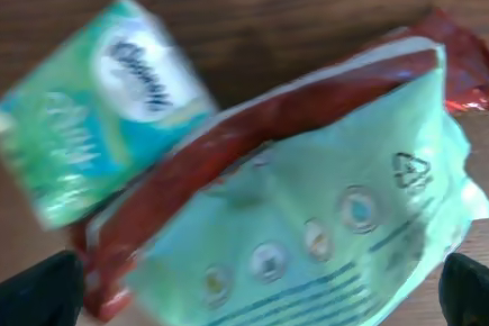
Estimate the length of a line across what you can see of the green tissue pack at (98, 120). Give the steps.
Physical size ≈ 5.4 cm
Opposite edges: (48, 56), (140, 173)
Size in the image = √((140 - 48)² + (173 - 56)²) = 149 px
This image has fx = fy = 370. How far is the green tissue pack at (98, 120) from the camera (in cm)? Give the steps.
Distance from the camera = focal length × physical size / size in the image = 370 × 5.4 / 149 = 13.4 cm
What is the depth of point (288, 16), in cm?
15.2
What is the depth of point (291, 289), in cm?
10.1
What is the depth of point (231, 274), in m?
0.106
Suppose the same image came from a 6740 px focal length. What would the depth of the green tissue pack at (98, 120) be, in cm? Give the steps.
Distance from the camera = focal length × physical size / size in the image = 6740 × 5.4 / 149 = 244.3 cm
